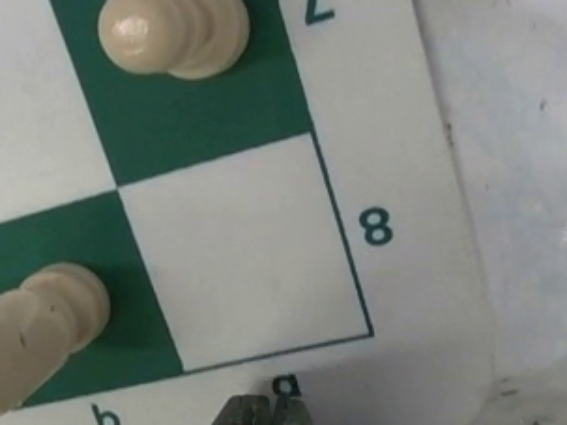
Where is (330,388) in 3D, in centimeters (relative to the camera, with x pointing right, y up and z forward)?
(0.9, -3.2, 14.7)

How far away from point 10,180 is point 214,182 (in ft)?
0.126

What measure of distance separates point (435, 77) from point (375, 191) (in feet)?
0.067

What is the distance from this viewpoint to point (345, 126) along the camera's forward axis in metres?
0.134

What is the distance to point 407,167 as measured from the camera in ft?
0.439

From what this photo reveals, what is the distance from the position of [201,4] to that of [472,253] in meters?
0.058

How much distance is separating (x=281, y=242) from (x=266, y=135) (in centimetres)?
1.8

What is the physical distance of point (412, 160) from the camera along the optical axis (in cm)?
13.3

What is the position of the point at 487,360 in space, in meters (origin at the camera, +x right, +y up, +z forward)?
(0.035, -0.026, 0.139)

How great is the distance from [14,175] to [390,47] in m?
0.070

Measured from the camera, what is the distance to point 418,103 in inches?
5.15

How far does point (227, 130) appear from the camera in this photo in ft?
0.454

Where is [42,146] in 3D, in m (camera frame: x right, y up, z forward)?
(-0.043, 0.011, 0.146)

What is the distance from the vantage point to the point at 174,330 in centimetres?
15.0

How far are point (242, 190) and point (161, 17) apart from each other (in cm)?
3.5

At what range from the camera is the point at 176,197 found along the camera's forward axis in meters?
0.143

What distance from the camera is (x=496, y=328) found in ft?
0.453

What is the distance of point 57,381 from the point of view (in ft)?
0.519
